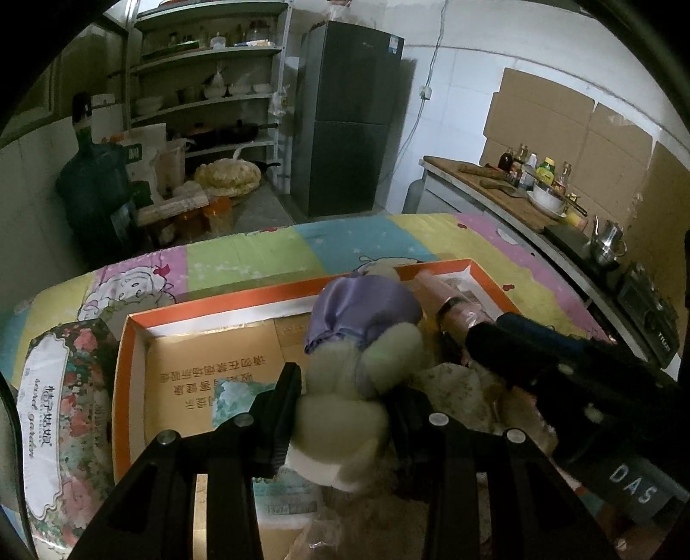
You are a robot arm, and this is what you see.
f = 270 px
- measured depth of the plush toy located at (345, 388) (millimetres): 91
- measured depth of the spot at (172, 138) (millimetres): 1176
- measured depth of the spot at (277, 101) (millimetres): 1262
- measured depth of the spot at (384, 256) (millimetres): 278
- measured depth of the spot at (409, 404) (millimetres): 84
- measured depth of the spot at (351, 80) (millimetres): 1217
